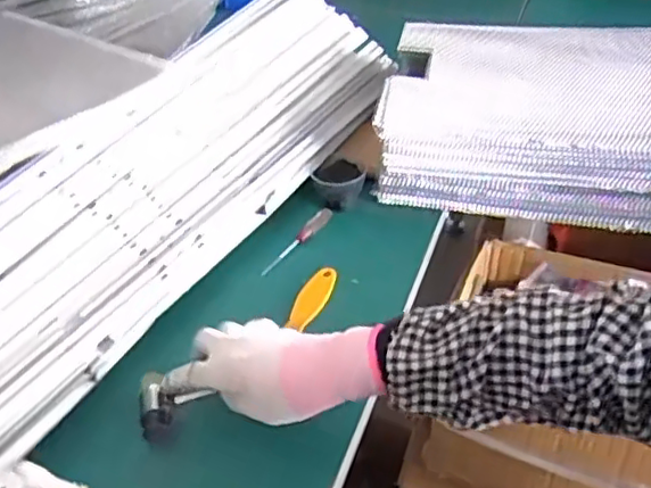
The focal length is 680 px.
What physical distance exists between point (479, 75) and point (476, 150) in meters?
0.124

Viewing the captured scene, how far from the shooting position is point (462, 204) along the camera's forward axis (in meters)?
0.786

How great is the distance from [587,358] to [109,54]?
0.558m

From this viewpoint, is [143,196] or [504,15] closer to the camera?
[143,196]

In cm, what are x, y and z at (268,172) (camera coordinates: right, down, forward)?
(-6.6, -8.2, 77.3)

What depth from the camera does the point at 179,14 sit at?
113.3 centimetres

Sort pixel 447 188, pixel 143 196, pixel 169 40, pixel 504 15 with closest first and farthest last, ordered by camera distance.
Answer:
pixel 143 196 → pixel 447 188 → pixel 169 40 → pixel 504 15

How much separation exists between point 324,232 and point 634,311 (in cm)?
39.8

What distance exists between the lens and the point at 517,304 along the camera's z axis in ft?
1.583

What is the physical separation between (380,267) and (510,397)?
32.4cm

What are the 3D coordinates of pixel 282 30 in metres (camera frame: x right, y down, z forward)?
(-0.060, -0.296, 0.936)

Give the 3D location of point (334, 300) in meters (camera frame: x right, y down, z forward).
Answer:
(0.009, 0.065, 0.784)

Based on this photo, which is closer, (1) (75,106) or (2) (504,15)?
(1) (75,106)

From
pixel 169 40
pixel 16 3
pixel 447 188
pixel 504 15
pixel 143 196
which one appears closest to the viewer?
pixel 143 196

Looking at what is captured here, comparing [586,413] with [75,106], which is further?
[75,106]

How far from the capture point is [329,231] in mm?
785

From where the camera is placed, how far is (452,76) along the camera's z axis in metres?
0.806

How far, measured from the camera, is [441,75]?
810 mm

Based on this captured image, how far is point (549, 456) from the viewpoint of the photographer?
736 mm

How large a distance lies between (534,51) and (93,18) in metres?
0.598

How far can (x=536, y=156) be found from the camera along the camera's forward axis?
71.6 cm

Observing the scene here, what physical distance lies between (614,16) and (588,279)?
1.853ft

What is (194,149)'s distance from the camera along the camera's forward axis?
0.760 metres
